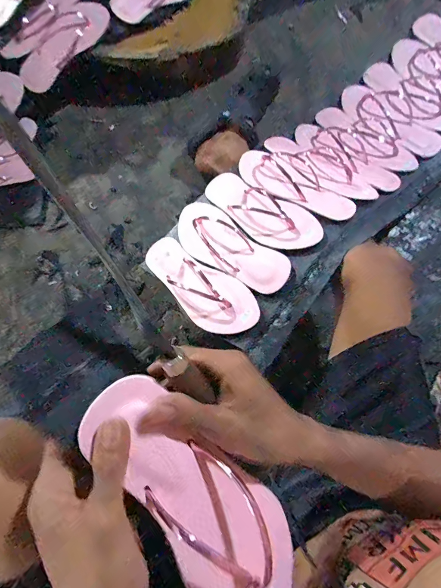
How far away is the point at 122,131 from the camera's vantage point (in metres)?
0.76

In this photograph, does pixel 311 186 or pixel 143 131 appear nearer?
pixel 311 186

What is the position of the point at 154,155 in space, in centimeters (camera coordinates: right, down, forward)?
(-15.0, -31.6, 75.8)

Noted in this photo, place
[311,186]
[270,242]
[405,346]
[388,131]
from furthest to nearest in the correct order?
1. [388,131]
2. [311,186]
3. [270,242]
4. [405,346]

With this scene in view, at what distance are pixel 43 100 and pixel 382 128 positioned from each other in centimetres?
75.0

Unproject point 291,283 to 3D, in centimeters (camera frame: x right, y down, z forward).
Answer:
(11.2, -1.7, 52.2)

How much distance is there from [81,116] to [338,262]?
67.2 centimetres

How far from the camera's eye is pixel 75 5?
737mm

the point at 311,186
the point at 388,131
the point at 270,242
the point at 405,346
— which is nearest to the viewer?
the point at 405,346

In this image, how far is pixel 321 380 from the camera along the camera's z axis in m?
0.49

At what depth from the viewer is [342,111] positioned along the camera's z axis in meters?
0.77

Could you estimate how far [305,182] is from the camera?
609 millimetres

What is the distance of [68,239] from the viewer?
2.396ft

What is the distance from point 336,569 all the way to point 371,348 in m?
0.28

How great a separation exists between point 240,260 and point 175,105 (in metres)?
0.42

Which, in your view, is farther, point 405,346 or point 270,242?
point 270,242

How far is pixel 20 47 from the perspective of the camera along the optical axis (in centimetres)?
71.5

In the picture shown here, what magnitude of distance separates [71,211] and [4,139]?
0.22 metres

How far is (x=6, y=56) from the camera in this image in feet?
2.34

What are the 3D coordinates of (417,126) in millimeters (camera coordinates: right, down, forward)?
(431, -366, 726)

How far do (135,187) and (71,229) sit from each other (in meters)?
0.17

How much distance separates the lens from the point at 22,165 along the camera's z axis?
0.76 metres

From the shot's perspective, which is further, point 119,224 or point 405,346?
point 119,224
